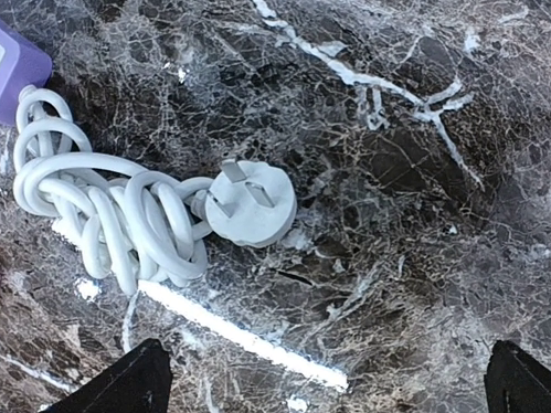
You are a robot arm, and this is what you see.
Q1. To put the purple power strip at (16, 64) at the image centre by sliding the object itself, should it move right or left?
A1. right

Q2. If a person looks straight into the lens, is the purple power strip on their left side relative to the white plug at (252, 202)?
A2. no

